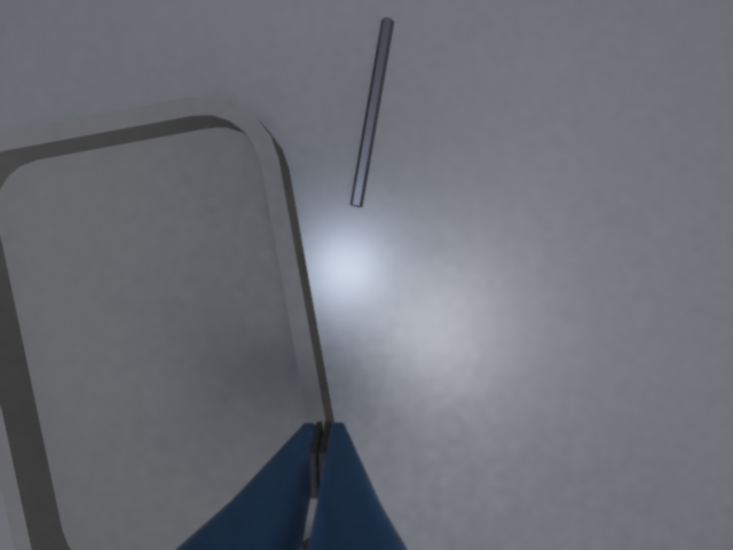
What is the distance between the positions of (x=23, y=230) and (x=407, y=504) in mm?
174

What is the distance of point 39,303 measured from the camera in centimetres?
15.6

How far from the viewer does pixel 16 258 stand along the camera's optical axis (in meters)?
0.16

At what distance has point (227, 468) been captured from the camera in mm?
157

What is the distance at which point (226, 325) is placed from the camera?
0.15m

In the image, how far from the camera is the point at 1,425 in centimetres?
14.4

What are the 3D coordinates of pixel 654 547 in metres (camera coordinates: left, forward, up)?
(-0.107, 0.158, -0.101)

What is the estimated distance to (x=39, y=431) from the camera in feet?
0.52

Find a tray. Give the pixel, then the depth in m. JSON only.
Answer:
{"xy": [148, 323], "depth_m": 0.155}

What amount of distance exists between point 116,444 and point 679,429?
0.681 feet

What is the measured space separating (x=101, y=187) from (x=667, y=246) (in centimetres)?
20.4

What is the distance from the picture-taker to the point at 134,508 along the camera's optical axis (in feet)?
0.52

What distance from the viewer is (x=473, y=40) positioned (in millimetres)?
150

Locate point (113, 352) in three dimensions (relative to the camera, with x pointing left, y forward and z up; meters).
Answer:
(0.093, 0.156, -0.028)

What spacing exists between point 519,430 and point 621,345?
4.8 cm
